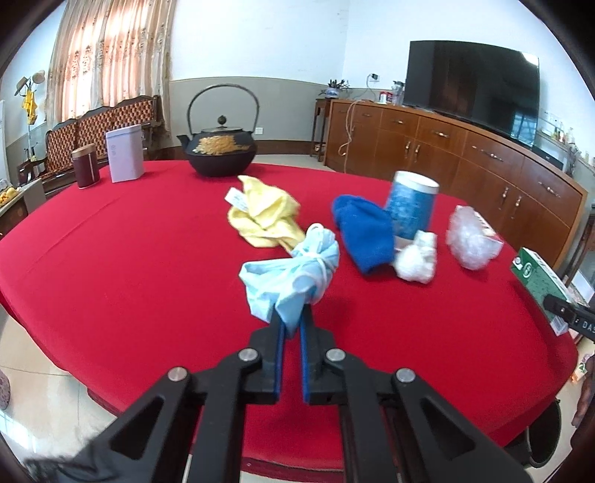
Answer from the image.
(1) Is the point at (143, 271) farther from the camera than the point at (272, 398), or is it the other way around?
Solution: the point at (143, 271)
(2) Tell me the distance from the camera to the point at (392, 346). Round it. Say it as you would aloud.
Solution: six inches
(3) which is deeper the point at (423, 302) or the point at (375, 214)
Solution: the point at (375, 214)
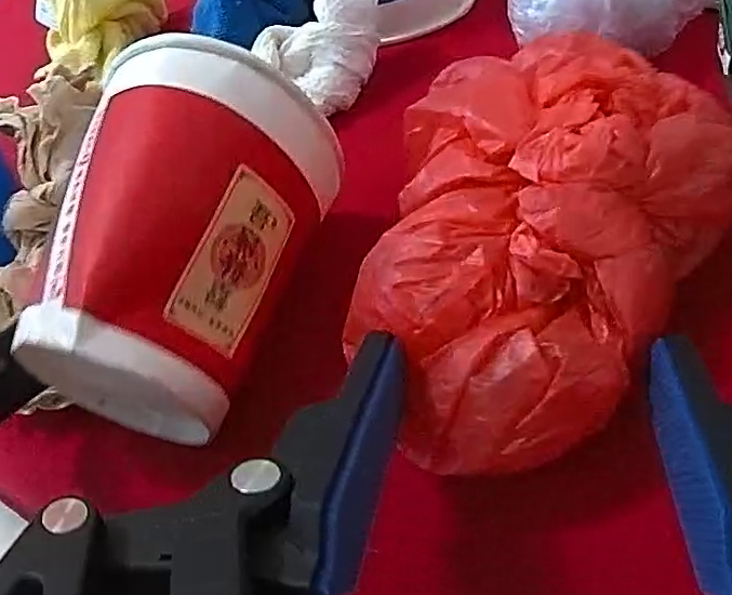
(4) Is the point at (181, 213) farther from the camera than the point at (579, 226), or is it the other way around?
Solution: the point at (181, 213)
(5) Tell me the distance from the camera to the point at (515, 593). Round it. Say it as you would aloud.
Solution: five inches
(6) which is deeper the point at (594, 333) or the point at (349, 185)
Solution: the point at (349, 185)
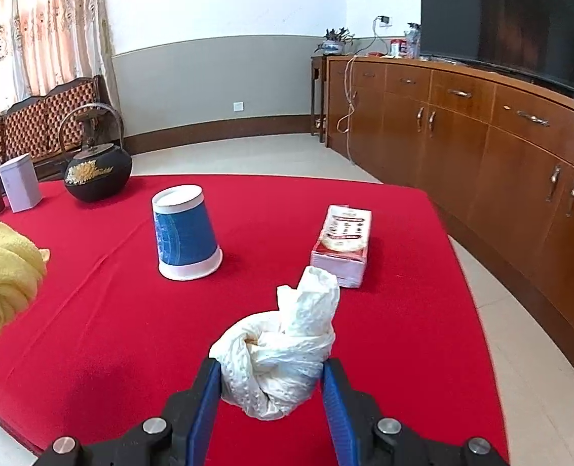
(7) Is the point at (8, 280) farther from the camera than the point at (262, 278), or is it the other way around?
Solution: the point at (262, 278)
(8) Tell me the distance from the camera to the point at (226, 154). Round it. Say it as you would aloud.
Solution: ninety-one inches
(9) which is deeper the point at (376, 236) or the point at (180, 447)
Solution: the point at (376, 236)
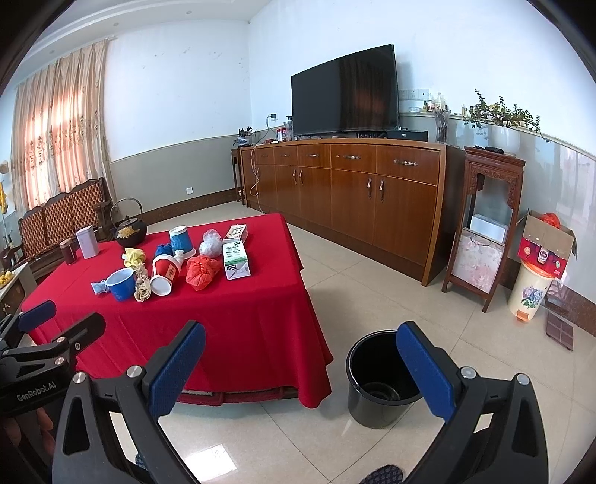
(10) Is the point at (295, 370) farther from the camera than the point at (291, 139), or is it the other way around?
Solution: the point at (291, 139)
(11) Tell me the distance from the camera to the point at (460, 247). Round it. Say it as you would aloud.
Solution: thirty-eight inches
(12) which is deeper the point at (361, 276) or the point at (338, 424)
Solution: the point at (361, 276)
